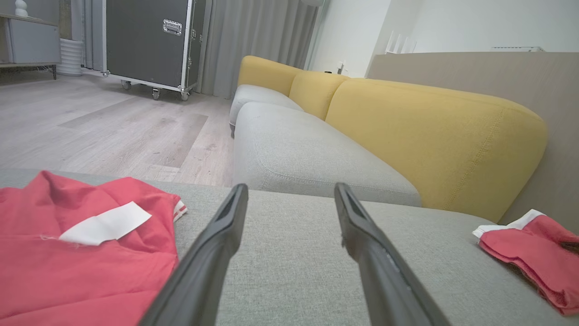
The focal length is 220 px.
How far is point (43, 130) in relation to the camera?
3.503 ft

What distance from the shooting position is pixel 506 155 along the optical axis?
0.621 meters

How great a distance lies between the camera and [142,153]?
1129mm

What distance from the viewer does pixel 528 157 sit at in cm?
64.8

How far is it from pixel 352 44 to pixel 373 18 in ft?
1.003

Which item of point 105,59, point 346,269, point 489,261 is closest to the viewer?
point 346,269

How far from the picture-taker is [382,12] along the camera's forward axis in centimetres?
162.6

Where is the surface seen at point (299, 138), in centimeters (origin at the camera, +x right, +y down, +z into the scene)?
(3.2, -12.2, 77.3)

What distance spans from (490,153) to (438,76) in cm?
71.8

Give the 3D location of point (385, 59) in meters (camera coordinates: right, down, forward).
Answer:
(0.688, -0.822, 1.571)

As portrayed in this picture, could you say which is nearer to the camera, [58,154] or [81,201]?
[81,201]

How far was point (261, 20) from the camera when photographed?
9.776ft

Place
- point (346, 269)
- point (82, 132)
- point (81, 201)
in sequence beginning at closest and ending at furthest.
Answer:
point (81, 201)
point (346, 269)
point (82, 132)

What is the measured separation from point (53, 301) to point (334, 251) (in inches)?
9.53

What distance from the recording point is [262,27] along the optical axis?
301.7 centimetres

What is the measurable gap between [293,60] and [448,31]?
2.302 meters

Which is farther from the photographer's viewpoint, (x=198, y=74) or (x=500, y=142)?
(x=198, y=74)

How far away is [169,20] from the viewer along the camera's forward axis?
6.252 feet

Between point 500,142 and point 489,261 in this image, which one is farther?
point 500,142

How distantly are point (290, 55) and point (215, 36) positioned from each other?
107.5cm

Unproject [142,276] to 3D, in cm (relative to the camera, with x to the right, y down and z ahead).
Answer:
(-10.2, 7.2, 15.0)

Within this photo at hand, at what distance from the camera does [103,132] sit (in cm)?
122.4

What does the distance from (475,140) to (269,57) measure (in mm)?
3132
